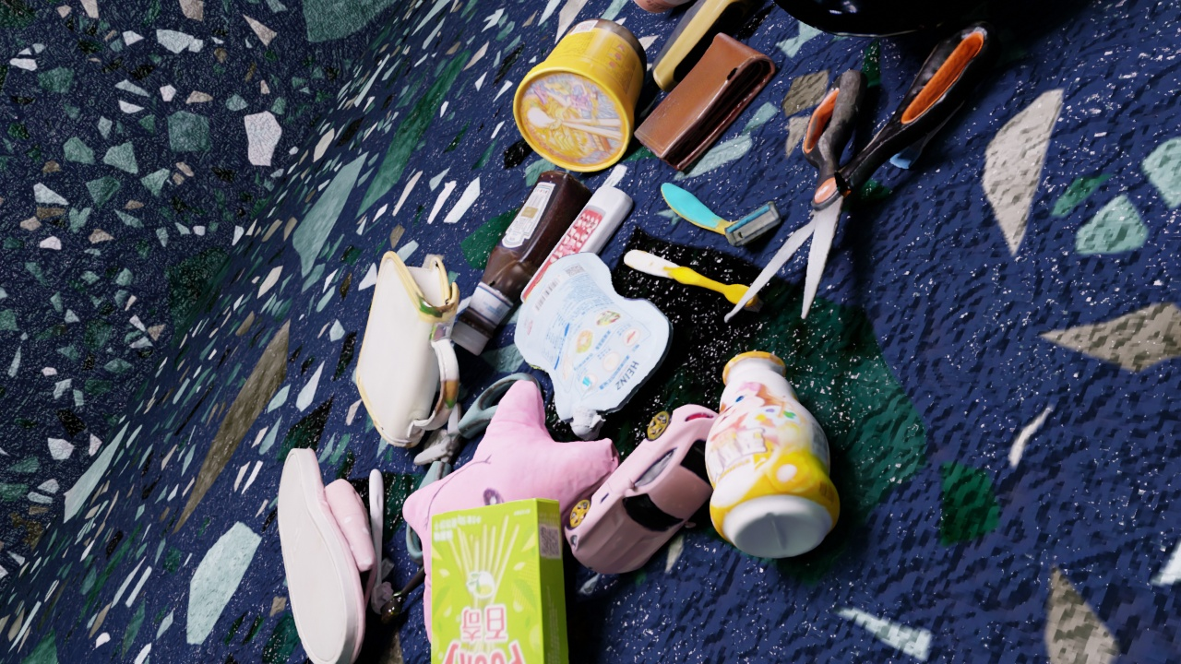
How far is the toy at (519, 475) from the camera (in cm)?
56.8
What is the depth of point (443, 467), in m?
0.708
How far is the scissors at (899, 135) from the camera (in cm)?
52.2
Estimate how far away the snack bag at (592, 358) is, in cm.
66.3
